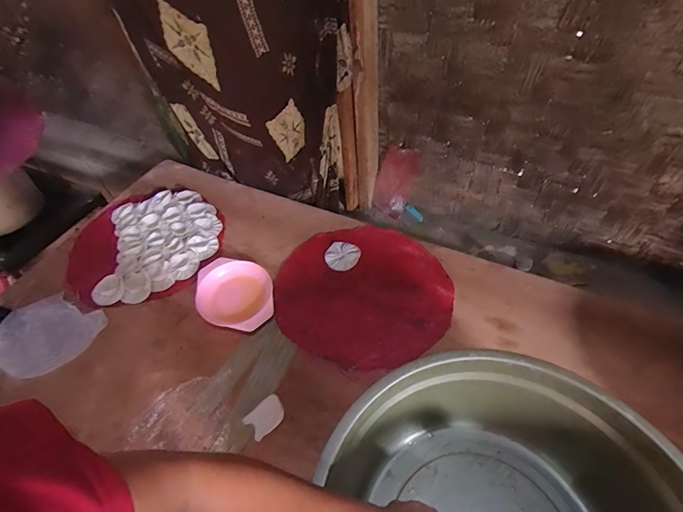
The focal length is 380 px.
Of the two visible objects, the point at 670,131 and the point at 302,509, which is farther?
the point at 670,131

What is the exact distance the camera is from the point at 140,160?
1.39 metres

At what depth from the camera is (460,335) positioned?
691 mm

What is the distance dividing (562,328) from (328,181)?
1.843 ft

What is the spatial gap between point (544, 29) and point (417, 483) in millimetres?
732

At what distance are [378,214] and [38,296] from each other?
2.612 ft

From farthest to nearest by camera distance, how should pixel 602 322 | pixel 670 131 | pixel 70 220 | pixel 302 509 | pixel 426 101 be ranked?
pixel 70 220 → pixel 426 101 → pixel 602 322 → pixel 670 131 → pixel 302 509

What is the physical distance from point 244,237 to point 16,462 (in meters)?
0.70

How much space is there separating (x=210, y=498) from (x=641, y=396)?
0.67 meters

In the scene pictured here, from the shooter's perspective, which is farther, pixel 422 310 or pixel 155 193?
pixel 155 193

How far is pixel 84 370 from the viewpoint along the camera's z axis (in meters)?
0.68

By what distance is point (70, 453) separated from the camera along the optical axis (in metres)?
0.23

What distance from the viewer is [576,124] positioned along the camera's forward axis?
0.69 m

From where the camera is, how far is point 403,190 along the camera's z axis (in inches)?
38.56

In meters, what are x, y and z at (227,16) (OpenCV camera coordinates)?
(-0.206, -0.432, 0.682)

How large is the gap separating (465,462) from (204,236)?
68.3 centimetres

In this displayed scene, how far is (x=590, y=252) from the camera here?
2.951 ft

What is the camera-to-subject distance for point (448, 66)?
0.72 m

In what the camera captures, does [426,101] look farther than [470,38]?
Yes

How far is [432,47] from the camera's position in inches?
27.77

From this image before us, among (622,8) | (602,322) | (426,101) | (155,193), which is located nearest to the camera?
(622,8)

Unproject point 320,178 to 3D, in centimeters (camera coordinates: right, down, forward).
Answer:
(-4.9, -17.8, 86.7)

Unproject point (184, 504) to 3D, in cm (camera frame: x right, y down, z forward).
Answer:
(-11.2, 17.7, 26.9)
